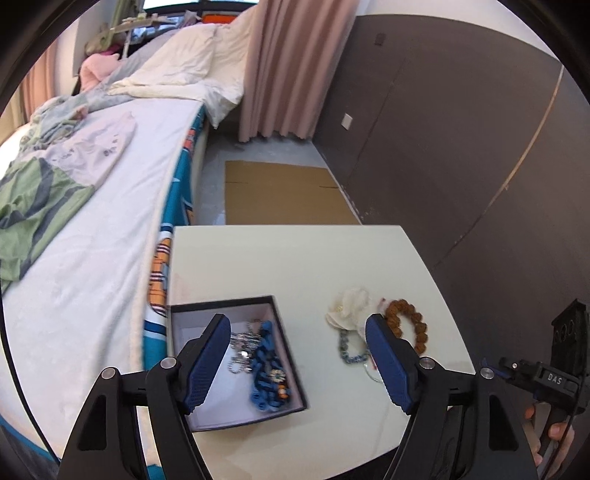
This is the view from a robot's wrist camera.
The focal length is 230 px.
Q1. So how much further back is pixel <304, 118> than the dark panelled wall at pixel <461, 140>, then? (in centimetres) No need to be exact.
A1. 91 centimetres

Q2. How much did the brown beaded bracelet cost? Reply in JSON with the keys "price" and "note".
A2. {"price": null, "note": "The price can't be told from the photo."}

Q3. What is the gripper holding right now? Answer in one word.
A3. Nothing

Q4. Where along the depth axis is the pink curtain at pixel <284, 67>, counting from the camera? (in centimetres) No need to be exact.
A4. 108 centimetres

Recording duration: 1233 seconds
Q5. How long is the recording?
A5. 1233 seconds

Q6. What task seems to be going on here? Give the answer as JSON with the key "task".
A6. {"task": "sorting jewellery on a table, perhaps putting it into or taking it out of a box"}

Q7. Let me know the depth of the bed at pixel <111, 229>. (in centimetres) No need to be exact.
A7. 27 centimetres

